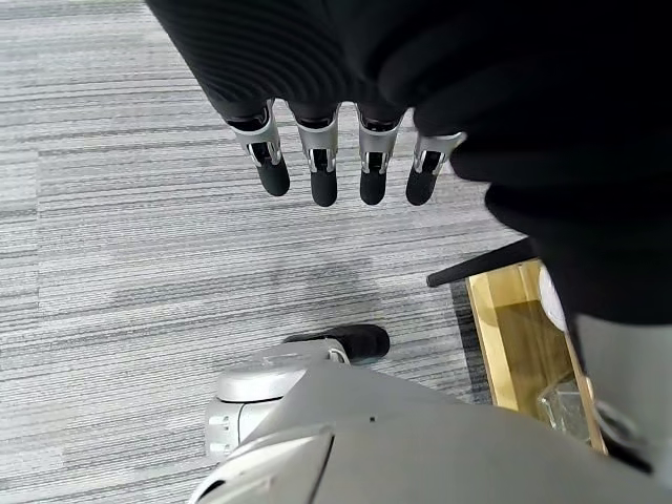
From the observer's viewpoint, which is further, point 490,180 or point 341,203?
point 341,203

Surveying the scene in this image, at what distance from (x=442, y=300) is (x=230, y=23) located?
22.97 inches

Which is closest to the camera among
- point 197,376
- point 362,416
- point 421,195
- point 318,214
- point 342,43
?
point 342,43

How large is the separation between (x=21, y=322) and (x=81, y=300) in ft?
0.30

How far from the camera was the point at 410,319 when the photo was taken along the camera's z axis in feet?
1.93

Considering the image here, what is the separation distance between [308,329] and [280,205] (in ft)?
0.74

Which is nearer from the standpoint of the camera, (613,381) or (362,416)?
(613,381)

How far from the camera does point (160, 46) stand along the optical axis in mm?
606

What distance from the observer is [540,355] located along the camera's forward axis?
19.51 inches

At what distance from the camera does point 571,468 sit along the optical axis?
77 millimetres

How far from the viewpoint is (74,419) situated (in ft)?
1.64

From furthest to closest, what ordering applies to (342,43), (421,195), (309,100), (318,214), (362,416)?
(318,214) > (421,195) > (362,416) > (309,100) > (342,43)

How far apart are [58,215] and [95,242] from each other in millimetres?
73

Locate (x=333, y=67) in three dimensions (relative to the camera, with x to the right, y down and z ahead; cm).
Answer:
(-0.2, -4.6, 7.4)

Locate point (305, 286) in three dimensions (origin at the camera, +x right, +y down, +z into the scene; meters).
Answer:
(-0.067, 0.026, 0.573)

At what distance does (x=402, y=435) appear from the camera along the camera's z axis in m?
0.10

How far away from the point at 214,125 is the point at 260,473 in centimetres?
63.1

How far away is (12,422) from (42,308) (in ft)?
0.57

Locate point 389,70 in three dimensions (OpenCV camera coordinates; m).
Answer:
(0.008, -0.036, 0.059)

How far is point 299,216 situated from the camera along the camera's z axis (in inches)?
23.34

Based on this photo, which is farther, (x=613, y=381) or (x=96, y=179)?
(x=96, y=179)

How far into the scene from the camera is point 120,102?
0.58 metres

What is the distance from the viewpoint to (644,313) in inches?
2.41
